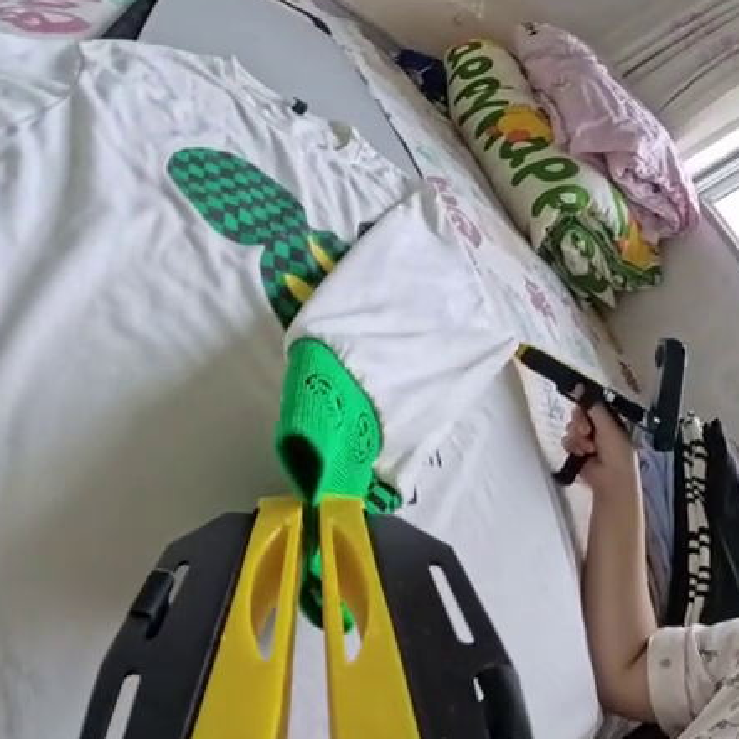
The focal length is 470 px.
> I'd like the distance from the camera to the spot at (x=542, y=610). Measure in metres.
0.442 metres
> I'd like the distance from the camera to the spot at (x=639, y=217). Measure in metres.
1.707 metres
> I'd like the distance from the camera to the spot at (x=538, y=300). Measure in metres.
1.206 metres
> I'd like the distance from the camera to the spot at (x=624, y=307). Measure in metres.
2.007 metres
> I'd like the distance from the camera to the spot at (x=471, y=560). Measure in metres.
0.401 metres
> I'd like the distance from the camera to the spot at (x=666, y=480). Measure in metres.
0.792 metres
